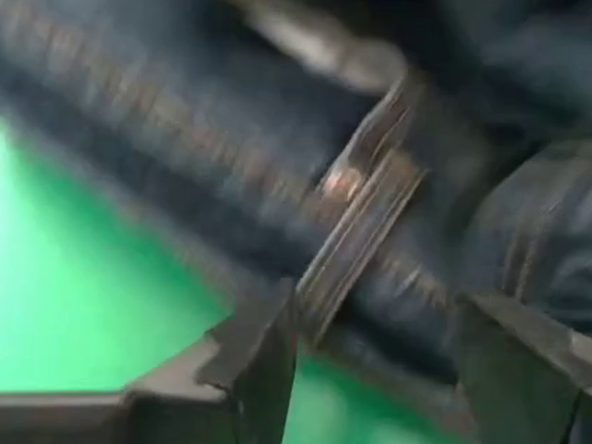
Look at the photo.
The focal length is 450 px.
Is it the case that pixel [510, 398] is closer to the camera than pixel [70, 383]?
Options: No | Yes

Yes

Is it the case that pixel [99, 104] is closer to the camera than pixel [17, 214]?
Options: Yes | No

Yes

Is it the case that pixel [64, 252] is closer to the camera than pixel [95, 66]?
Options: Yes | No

No

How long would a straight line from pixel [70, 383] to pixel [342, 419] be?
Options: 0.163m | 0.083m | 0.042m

0.083m

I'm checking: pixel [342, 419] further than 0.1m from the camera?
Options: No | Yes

Yes

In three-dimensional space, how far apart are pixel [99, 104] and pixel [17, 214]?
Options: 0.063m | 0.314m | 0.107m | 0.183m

0.063m

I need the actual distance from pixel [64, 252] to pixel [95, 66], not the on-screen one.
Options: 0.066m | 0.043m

0.066m

